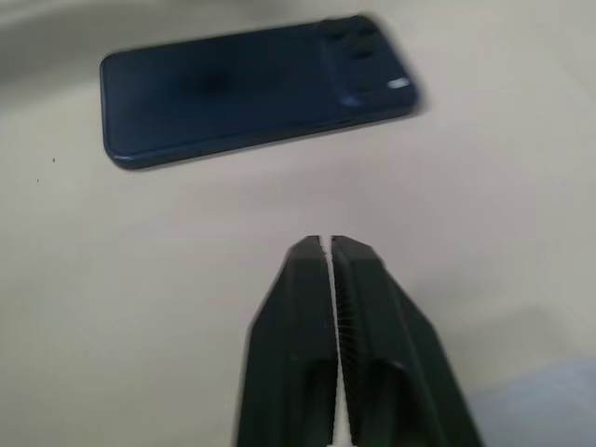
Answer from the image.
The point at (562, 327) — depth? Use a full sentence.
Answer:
The depth of the point at (562, 327) is 0.143 m.
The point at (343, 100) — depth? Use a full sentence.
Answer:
The depth of the point at (343, 100) is 0.184 m.
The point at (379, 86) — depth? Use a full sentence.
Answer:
The depth of the point at (379, 86) is 0.188 m.
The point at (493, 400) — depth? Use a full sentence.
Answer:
The depth of the point at (493, 400) is 0.129 m.
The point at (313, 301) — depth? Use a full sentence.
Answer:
The depth of the point at (313, 301) is 0.068 m.
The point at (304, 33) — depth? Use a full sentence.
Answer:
The depth of the point at (304, 33) is 0.203 m.
